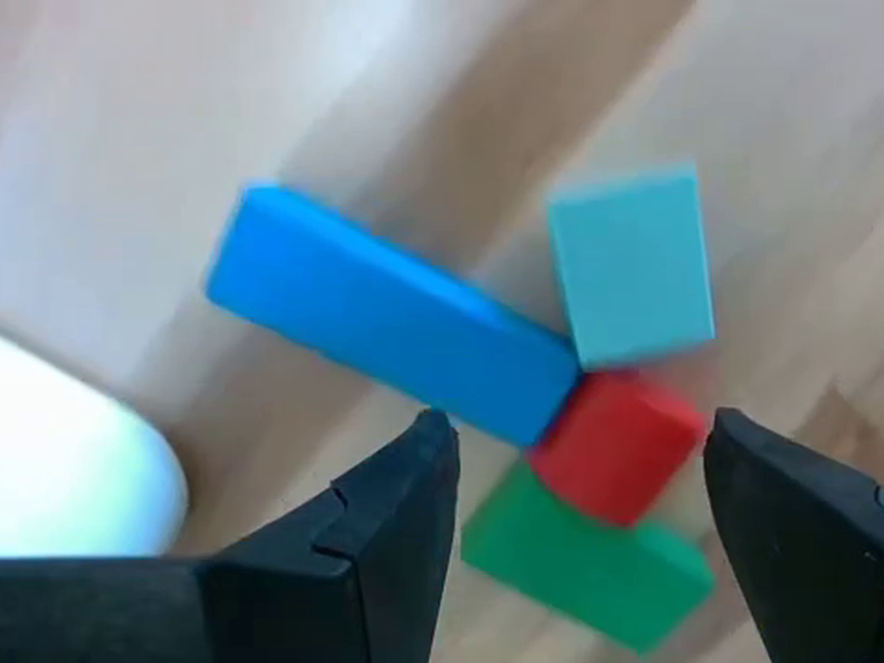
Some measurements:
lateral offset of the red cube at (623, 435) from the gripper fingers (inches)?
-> right: 0.5 in
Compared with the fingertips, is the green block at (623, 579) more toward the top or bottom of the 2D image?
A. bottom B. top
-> A
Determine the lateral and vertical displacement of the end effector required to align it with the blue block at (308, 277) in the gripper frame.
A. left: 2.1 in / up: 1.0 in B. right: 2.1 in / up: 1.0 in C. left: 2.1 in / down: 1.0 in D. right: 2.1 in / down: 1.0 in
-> A
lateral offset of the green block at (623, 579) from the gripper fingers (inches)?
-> right: 0.6 in
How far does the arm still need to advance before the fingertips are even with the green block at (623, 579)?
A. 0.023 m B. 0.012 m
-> A
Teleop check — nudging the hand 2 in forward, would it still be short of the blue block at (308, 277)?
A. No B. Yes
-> A
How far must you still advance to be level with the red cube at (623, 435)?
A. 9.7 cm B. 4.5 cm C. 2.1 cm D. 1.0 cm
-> C
